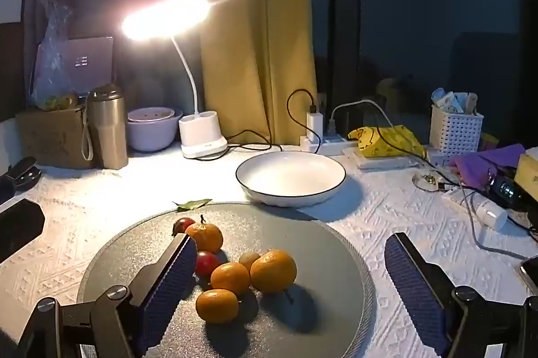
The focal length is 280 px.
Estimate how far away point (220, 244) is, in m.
0.290
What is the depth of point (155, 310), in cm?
6.8
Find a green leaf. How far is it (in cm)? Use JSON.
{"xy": [190, 205], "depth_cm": 39.3}
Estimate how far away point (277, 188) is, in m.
0.447
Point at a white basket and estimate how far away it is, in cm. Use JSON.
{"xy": [453, 132], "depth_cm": 49.8}
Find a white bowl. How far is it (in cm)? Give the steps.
Position in the image: (280, 179)
Edges: (237, 179), (344, 179)
Span in pixels = 344 - 237 = 107 px
True span ≈ 17.2 cm
Depth = focal length × true span / span in pixels = 280 × 17.2 / 107 = 45.0 cm
